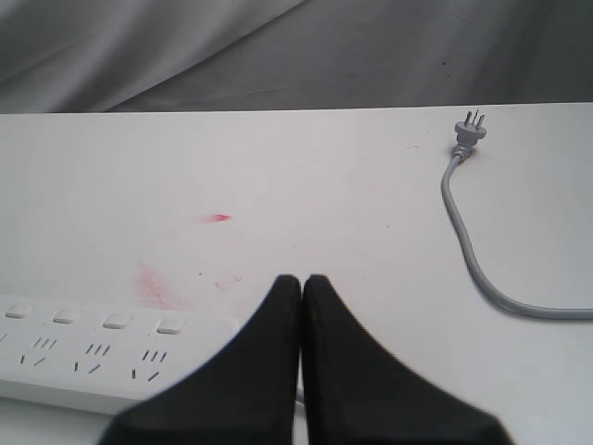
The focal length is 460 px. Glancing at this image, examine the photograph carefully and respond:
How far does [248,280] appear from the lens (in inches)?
15.16

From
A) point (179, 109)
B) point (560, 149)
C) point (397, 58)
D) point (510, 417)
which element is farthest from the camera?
point (179, 109)

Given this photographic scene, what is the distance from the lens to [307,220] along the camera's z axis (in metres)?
0.450

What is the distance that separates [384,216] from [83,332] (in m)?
0.273

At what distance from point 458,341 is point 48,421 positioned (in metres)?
0.272

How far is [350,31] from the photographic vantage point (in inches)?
44.69

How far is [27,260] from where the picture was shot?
0.440 metres

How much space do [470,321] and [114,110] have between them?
4.232 feet

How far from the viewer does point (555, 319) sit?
0.318 metres

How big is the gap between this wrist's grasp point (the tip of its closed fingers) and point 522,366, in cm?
23.2

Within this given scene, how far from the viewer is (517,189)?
1.496 ft

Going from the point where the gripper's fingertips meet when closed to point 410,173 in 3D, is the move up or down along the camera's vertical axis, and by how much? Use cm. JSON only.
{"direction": "up", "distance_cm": 6.5}

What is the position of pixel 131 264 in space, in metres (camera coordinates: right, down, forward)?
(-0.150, 0.057, 0.418)

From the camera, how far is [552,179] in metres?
0.464

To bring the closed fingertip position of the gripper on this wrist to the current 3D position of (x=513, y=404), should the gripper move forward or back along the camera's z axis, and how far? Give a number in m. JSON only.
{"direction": "forward", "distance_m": 0.150}

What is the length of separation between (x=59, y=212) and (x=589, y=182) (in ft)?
1.821

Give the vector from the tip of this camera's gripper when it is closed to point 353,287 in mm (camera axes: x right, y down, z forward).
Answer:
(45, 34, 243)

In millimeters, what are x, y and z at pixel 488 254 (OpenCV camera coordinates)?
(160, 43, 381)

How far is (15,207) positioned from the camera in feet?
1.747

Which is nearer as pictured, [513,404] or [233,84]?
[513,404]

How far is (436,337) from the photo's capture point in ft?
1.036

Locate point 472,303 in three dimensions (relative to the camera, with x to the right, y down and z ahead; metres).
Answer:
(0.130, 0.074, 0.338)

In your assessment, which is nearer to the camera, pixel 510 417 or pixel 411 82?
pixel 510 417

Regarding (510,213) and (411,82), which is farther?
(411,82)

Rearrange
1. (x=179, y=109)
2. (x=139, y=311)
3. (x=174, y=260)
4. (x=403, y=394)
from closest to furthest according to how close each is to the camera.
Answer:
1. (x=403, y=394)
2. (x=139, y=311)
3. (x=174, y=260)
4. (x=179, y=109)

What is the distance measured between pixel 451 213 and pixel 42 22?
4.116ft

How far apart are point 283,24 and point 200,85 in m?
0.297
